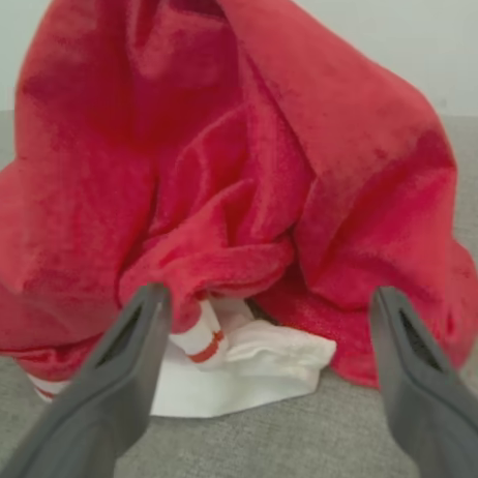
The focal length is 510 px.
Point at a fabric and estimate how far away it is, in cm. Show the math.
Pixel: (193, 182)
Opposite edges: (16, 149), (452, 155)
Apparent size = √((452 - 16)² + (155 - 149)²) = 436 px
Real size ≈ 14.5 cm
Distance = focal length · real size / apparent size = 510 · 14.5 / 436 = 17.0 cm
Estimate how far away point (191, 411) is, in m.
0.18
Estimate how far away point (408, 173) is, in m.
0.17
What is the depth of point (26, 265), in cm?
17.1
